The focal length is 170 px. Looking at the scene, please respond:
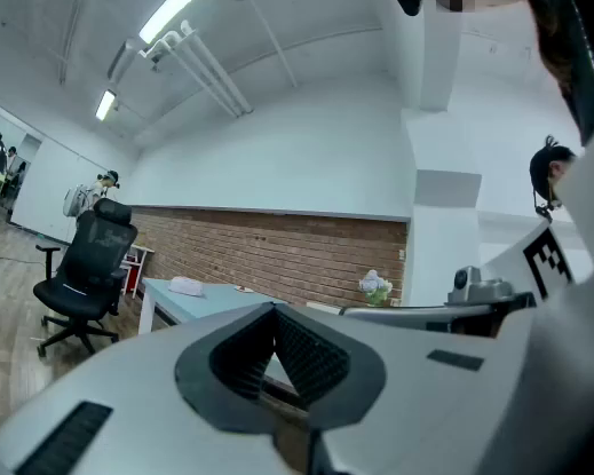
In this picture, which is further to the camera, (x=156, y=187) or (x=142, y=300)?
(x=156, y=187)

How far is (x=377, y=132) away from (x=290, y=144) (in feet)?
2.50

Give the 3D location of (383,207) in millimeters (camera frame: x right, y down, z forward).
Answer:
(574, -184, 1083)

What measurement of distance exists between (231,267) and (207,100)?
8.317ft

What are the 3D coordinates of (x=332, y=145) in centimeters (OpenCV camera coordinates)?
(30.9, -74.5, 130.3)

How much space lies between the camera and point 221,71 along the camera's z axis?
1.25 meters

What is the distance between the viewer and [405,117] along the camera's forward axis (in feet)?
3.00

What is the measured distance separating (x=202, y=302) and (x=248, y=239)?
34.01 inches

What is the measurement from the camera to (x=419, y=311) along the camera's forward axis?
0.10 meters

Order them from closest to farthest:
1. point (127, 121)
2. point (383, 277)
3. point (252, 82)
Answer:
1. point (383, 277)
2. point (252, 82)
3. point (127, 121)

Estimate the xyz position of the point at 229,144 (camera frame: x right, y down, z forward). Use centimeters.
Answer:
(-79.3, -110.6, 177.6)

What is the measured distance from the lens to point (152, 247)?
2097 mm

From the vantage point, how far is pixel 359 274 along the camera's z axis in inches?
45.93

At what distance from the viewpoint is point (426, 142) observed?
830 mm

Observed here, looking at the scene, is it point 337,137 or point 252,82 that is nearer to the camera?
point 337,137

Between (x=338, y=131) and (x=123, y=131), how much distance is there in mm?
5104

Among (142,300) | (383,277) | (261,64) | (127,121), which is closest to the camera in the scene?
(383,277)

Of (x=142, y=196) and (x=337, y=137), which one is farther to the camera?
(x=142, y=196)

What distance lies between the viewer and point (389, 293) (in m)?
1.08

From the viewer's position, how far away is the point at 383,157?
1141 mm

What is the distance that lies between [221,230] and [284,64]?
1949 millimetres

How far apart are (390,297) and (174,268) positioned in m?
2.21

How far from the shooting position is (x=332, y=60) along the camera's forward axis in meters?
1.31
